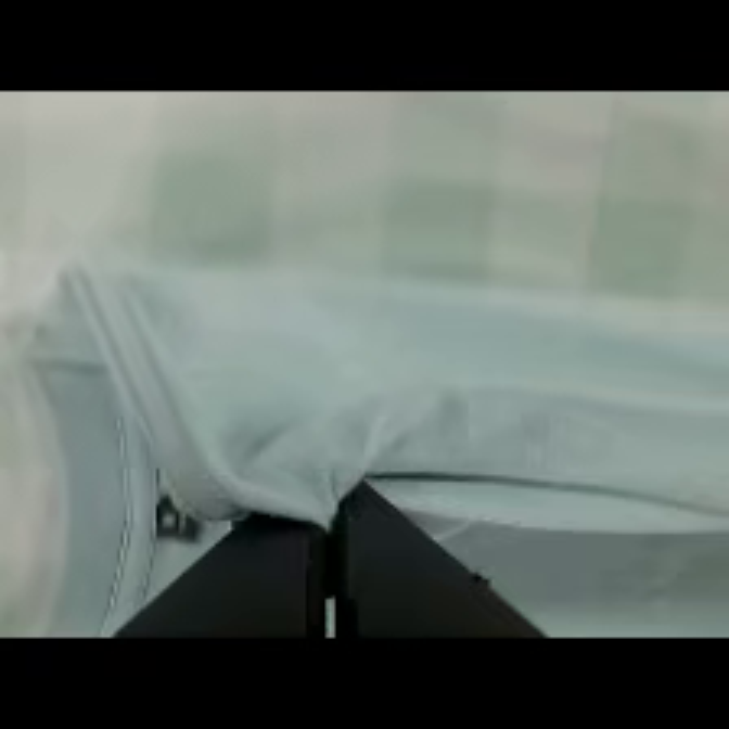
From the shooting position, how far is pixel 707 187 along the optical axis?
0.902 ft

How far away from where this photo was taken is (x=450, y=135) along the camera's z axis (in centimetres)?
25.5

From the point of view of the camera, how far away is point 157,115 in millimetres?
237

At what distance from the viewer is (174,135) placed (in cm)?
23.9

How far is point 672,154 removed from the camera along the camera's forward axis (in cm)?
27.0

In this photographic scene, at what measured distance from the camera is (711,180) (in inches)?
10.81

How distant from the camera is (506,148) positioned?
0.852 feet

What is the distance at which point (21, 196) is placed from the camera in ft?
0.770
